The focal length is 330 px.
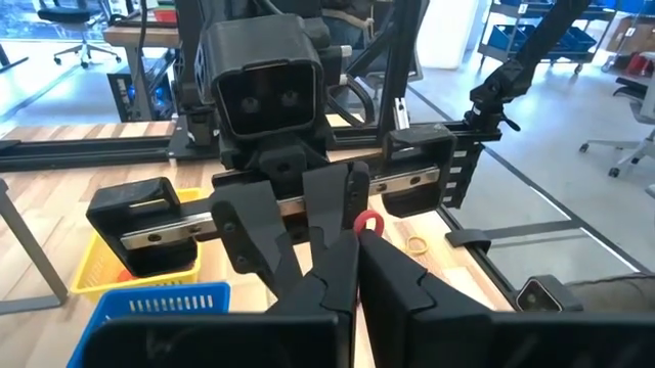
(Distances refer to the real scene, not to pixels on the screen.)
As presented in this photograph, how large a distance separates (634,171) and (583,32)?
9.681 feet

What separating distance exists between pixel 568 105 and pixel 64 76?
540.5 cm

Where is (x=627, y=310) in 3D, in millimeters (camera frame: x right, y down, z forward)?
(618, 255, 680)

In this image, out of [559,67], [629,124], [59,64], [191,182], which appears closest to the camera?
[191,182]

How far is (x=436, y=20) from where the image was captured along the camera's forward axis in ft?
12.69

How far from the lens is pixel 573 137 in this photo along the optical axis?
2927 mm

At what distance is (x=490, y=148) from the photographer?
2.65m

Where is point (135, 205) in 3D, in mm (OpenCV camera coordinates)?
(-89, 9, 152)

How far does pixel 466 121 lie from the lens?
763mm

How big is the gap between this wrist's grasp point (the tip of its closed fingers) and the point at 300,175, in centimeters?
7.2

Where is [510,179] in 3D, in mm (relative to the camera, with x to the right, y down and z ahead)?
(1243, -53, 2268)

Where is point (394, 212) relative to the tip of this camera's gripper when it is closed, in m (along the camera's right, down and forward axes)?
(0.030, -0.004, 0.094)

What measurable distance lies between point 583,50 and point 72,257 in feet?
18.07

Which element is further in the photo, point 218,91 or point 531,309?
point 531,309

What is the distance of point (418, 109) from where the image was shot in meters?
3.09

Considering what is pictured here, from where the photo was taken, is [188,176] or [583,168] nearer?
[188,176]

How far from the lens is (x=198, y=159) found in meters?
0.61

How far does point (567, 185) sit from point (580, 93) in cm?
256.6

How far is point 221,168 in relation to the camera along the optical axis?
60.0 centimetres

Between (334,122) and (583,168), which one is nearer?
(334,122)

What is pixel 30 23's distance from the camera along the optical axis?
3.60m

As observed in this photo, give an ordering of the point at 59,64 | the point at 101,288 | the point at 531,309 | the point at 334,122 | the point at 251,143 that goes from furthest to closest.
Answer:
1. the point at 59,64
2. the point at 334,122
3. the point at 531,309
4. the point at 101,288
5. the point at 251,143

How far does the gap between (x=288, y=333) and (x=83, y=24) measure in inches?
186.46

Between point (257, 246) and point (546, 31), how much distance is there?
687 millimetres

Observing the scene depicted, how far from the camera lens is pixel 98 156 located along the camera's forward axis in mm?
578

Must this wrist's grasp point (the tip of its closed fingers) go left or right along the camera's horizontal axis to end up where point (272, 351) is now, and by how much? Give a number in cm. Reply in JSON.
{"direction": "left", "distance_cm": 1.6}

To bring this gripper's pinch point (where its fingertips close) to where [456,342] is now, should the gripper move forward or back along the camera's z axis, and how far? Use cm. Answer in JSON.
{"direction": "back", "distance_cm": 6.7}
